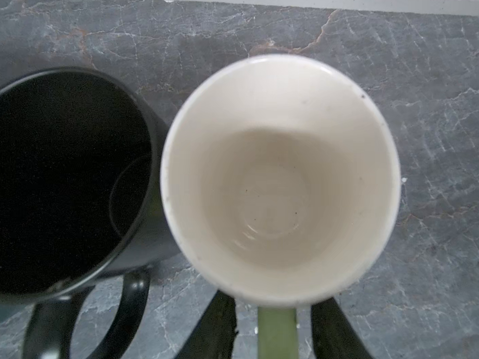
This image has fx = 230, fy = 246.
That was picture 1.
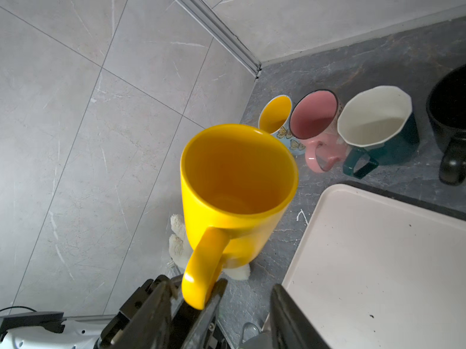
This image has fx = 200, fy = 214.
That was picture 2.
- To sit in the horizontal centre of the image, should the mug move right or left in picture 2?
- Left.
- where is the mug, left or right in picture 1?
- Left.
